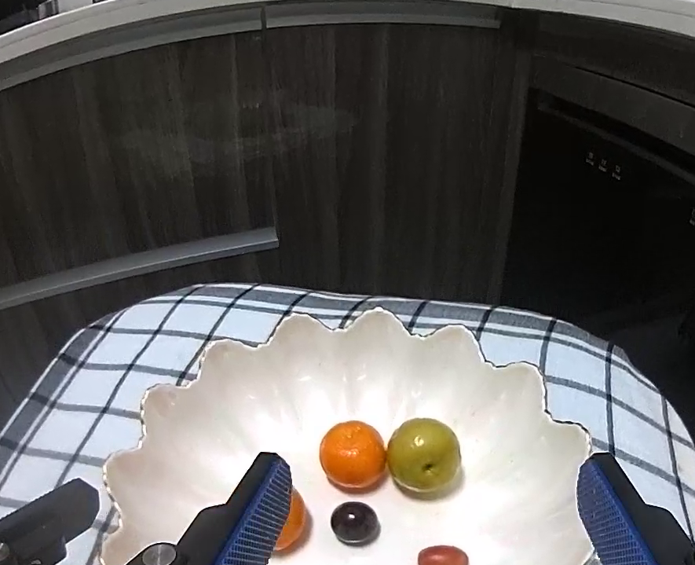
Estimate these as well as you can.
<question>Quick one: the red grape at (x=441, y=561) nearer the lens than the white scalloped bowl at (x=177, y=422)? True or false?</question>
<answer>True.</answer>
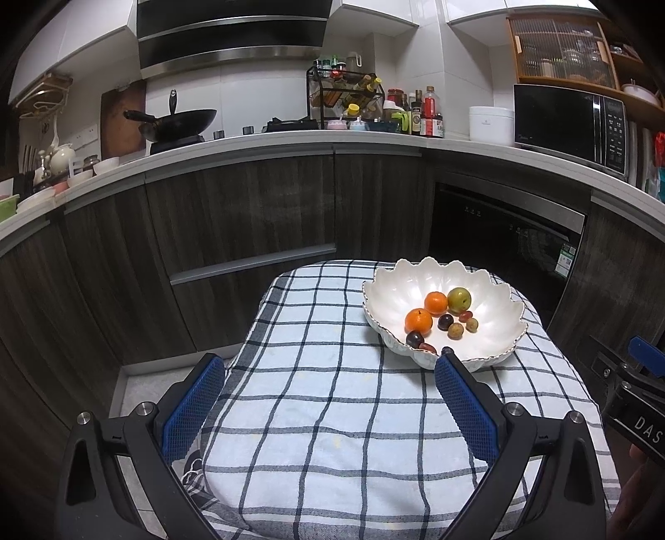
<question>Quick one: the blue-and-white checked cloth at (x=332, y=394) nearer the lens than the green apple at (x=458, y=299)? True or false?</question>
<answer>True.</answer>
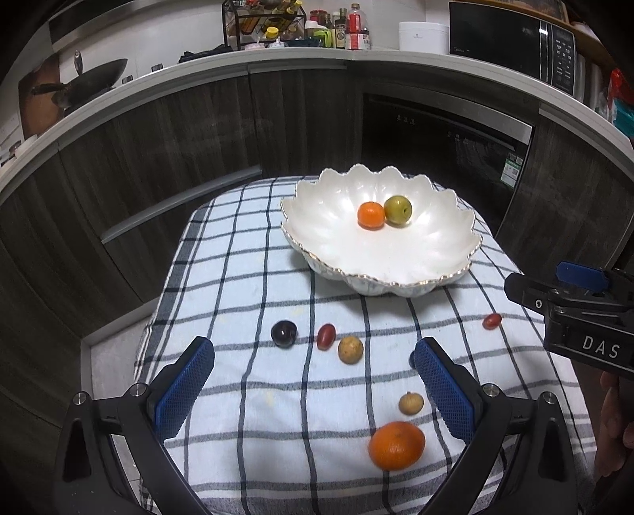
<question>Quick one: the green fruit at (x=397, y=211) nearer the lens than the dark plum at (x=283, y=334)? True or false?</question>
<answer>False.</answer>
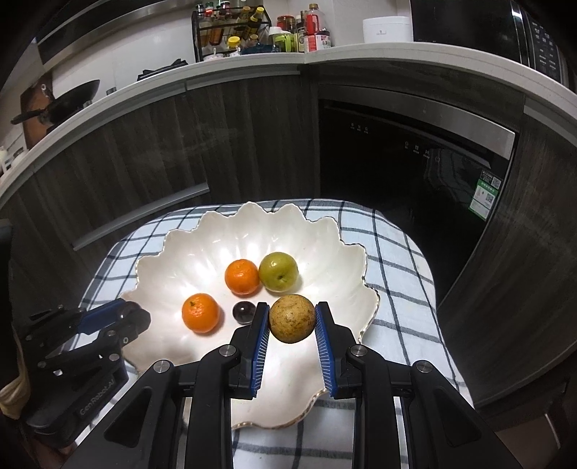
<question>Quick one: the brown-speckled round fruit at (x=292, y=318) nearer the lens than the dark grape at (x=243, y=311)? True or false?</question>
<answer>True.</answer>
